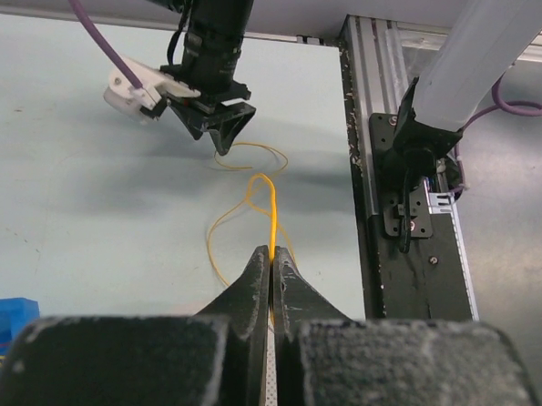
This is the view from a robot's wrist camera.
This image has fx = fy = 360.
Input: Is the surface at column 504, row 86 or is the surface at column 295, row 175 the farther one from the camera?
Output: The surface at column 504, row 86
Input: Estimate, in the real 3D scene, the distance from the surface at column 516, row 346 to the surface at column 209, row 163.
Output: 47 centimetres
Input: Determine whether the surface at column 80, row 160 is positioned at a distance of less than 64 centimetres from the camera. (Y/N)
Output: Y
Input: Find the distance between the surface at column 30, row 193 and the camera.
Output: 45 centimetres
